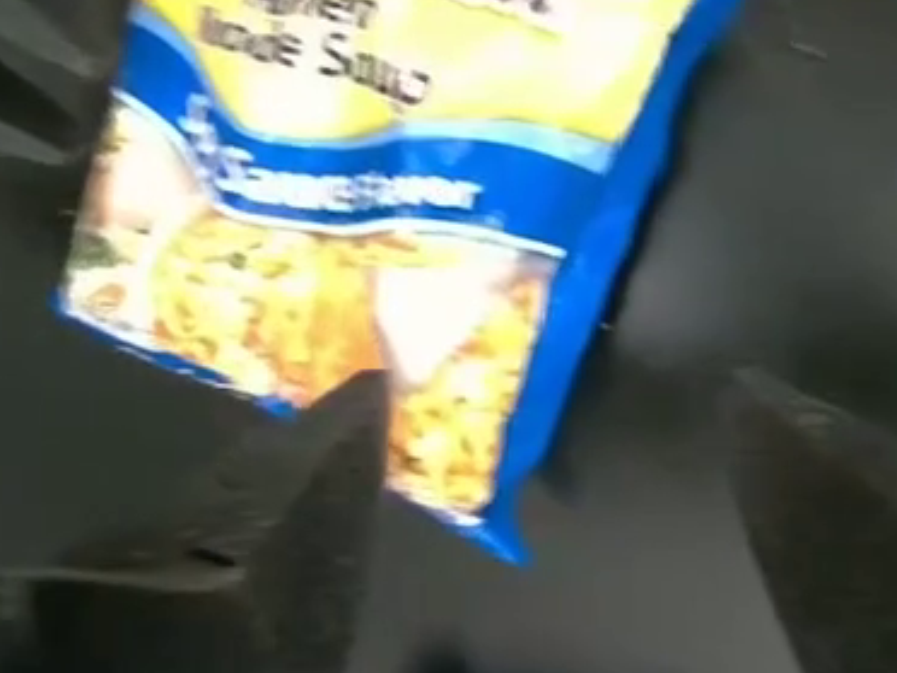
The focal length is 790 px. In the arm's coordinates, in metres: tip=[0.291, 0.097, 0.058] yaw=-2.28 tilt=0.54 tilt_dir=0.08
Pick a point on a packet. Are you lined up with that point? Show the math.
Packet: at (384, 211)
Spot straight below the gripper: (665, 367)
Gap right in the picture ≈ -0.044 m
Gap up in the picture ≈ 0.031 m
Picture right, in the arm's axes = (cos(yaw), sin(yaw)) = (cos(-2.28), sin(-2.28)) = (-0.651, -0.759)
Picture up, in the arm's axes = (-sin(yaw), cos(yaw)) = (0.759, -0.651)
Move = gap right * picture right + gap up * picture up = -0.044 * (-0.651, -0.759) + 0.031 * (0.759, -0.651) = (0.052, 0.013) m
New position = tip + move = (0.291, 0.097) + (0.052, 0.013) = (0.343, 0.110) m
Length of the move = sqrt(0.052^2 + 0.013^2) = 0.054 m
Lined up (within 0.02 m)? 0.054 >= 0.02, so no
